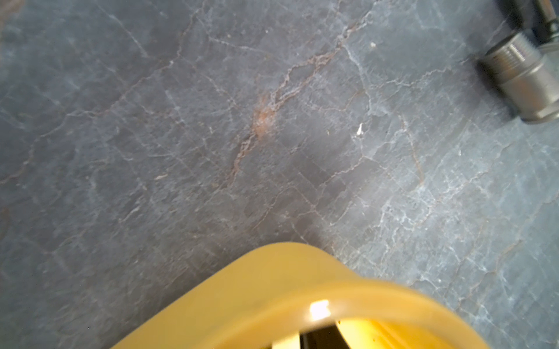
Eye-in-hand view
From the camera, how far is the spot at pixel 440,183?
12.5 cm
From the camera, how far is the spot at pixel 369,185?
11.4 cm
From the camera, how far is the spot at pixel 57,149?
8.2 cm
From the camera, how far is the spot at pixel 260,57?
10.0 cm
